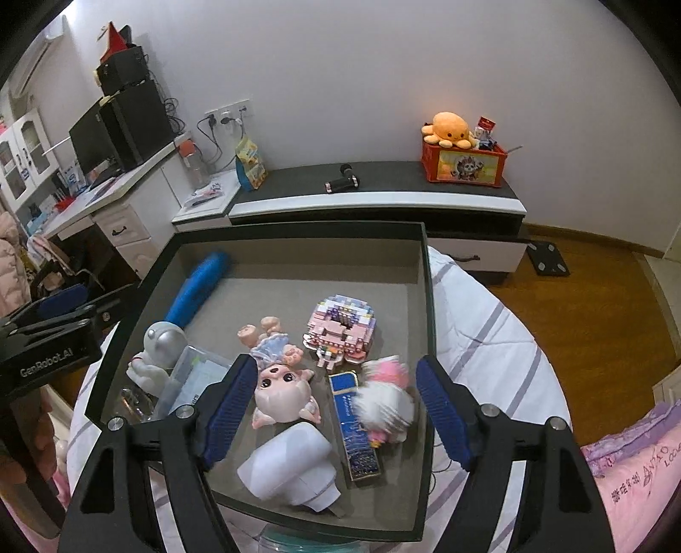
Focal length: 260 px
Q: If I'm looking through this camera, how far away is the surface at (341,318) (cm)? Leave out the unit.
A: 20.2
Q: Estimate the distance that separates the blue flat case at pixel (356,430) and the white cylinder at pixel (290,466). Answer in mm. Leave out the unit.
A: 54
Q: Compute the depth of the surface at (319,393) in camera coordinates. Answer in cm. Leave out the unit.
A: 19.1
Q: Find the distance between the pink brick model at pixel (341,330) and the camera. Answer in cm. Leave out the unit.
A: 19.2
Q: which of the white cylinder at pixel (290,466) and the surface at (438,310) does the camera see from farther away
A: surface at (438,310)
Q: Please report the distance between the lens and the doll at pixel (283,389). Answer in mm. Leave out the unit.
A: 159
